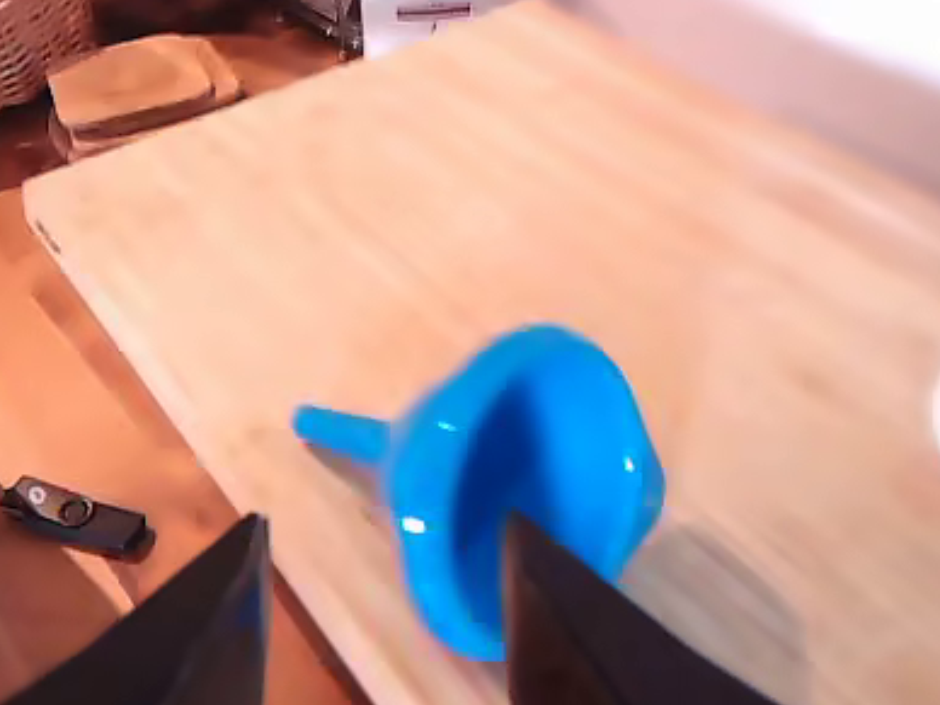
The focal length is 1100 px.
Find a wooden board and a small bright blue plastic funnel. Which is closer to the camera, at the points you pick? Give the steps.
Wooden board: pixel (328, 241), depth ≈ 42.3 cm
Small bright blue plastic funnel: pixel (531, 432), depth ≈ 27.5 cm
Comparison: 27.5 < 42.3
Closer: small bright blue plastic funnel
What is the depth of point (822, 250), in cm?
40.2
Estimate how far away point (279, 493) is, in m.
0.329
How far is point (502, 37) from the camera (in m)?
0.545
